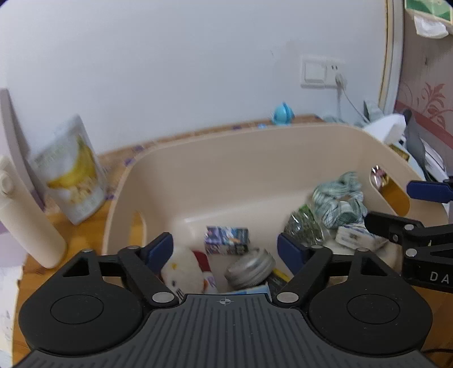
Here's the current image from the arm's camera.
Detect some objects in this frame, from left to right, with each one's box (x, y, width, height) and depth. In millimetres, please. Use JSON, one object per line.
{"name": "white packet", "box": [28, 115, 79, 110], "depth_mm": 273}
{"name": "beige plastic storage bin", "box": [102, 124, 346, 151], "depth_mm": 276}
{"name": "white plush toy", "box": [161, 248, 57, 52], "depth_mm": 187}
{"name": "small patterned box", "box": [204, 226, 45, 29], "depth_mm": 239}
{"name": "small blue toy", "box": [272, 102, 22, 23], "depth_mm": 453}
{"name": "green plastic packet", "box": [284, 204, 41, 41], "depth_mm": 238}
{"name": "white wall socket", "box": [301, 56, 45, 32], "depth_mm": 497}
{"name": "green striped cloth", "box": [312, 171, 55, 58], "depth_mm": 227}
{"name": "white packet", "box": [335, 222, 53, 30], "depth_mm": 192}

